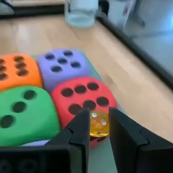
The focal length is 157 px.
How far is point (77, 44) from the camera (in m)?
0.440
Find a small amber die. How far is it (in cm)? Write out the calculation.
Pixel: (99, 123)
Opposite edges: (99, 111), (99, 137)
Size in the image = 137 - 111 = 26 px
Actual size: about 1.6 cm
Depth = focal length * actual size / size in the image = 157 * 1.6 / 26 = 9.7 cm
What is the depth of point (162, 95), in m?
0.333
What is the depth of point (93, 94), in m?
0.203
